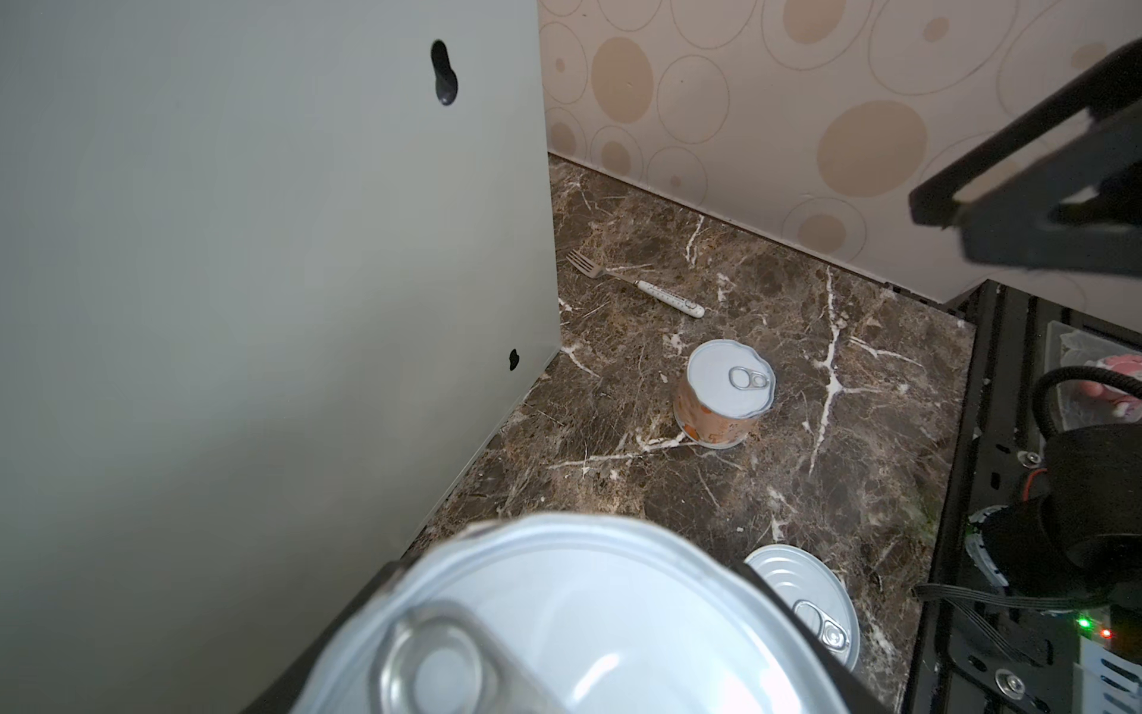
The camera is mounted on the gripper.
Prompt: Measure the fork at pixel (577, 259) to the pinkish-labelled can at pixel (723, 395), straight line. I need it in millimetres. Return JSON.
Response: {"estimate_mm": 260}

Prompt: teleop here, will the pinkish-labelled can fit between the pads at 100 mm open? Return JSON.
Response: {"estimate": true}

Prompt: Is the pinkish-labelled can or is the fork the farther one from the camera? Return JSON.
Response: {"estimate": "fork"}

